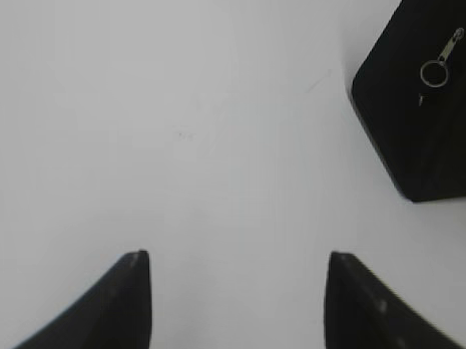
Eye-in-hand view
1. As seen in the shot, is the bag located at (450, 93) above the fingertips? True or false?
True
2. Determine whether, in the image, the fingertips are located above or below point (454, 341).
Above
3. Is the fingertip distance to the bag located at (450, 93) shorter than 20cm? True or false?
False
